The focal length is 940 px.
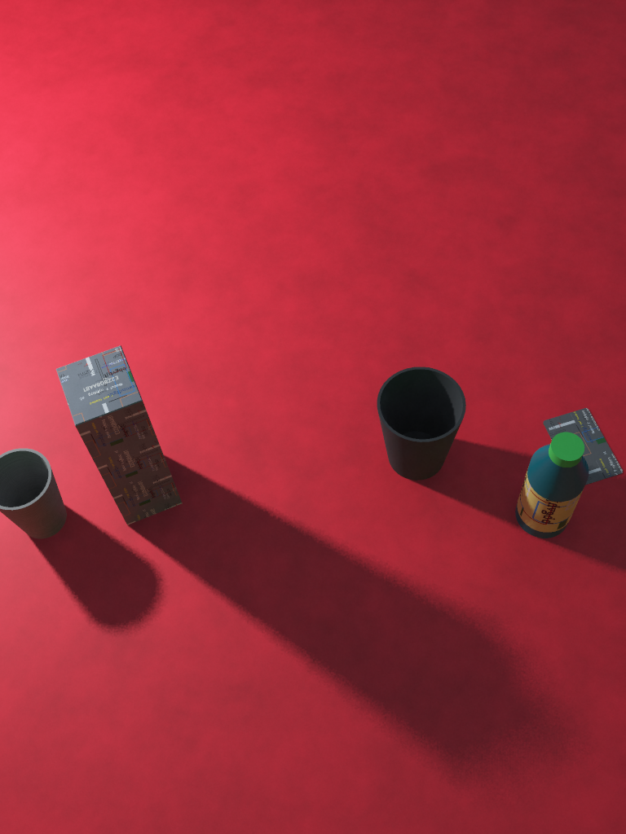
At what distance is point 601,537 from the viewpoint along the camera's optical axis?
956 mm

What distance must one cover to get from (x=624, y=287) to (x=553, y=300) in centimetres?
8.8

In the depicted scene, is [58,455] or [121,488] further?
[58,455]

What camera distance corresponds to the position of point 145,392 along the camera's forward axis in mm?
1075

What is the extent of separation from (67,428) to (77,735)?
1.115 ft

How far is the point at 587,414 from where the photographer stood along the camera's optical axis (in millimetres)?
1030

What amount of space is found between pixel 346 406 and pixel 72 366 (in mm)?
330

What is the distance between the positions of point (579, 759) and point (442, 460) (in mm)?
312

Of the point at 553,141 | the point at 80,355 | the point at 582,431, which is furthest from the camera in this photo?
the point at 553,141

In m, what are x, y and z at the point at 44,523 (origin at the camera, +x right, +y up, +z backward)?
(-0.273, -0.108, -0.952)

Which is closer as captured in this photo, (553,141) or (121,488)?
(121,488)

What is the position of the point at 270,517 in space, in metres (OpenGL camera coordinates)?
(-0.045, -0.106, -0.986)

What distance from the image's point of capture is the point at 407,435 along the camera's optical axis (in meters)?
1.02

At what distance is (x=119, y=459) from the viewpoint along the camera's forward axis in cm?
88.2

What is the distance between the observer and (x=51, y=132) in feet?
4.28

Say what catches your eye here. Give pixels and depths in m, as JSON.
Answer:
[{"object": "bottle", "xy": [553, 486], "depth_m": 0.871}, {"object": "cup", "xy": [420, 416], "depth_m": 1.005}]

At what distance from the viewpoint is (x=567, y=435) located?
85.6 cm

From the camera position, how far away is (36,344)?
1117 millimetres
